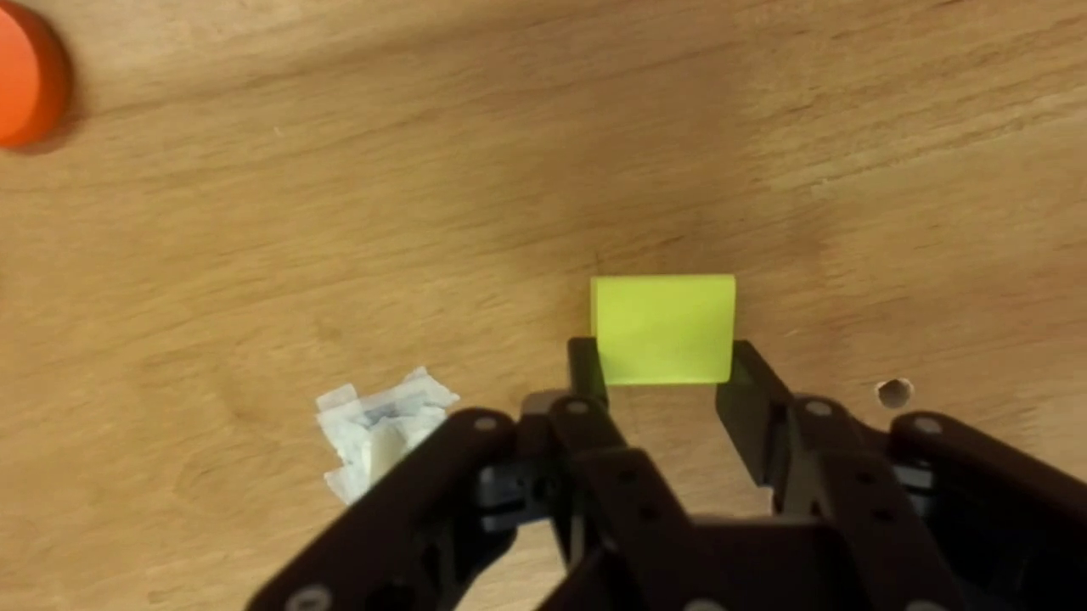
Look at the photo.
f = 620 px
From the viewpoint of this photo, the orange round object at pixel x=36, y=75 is 0.156 m away.
